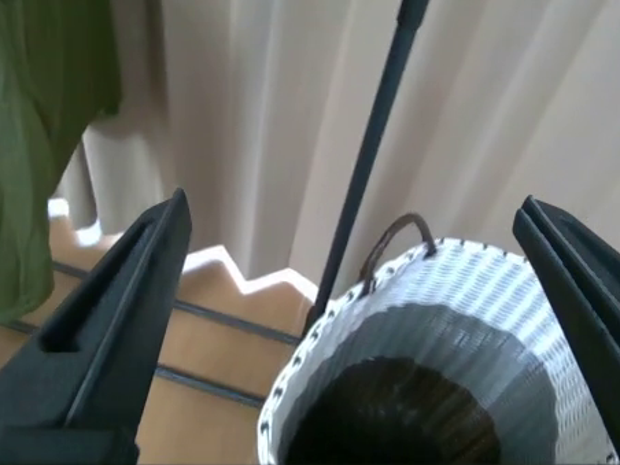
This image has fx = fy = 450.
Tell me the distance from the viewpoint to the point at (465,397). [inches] The point at (465,397) sits about 29.8 in away.
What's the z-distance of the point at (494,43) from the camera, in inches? About 26.5 in from the camera.
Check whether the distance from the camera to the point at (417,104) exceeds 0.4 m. Yes
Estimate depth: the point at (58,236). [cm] About 104.7 cm.
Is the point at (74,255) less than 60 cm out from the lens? No
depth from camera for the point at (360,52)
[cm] The point at (360,52) sits about 70.9 cm away.
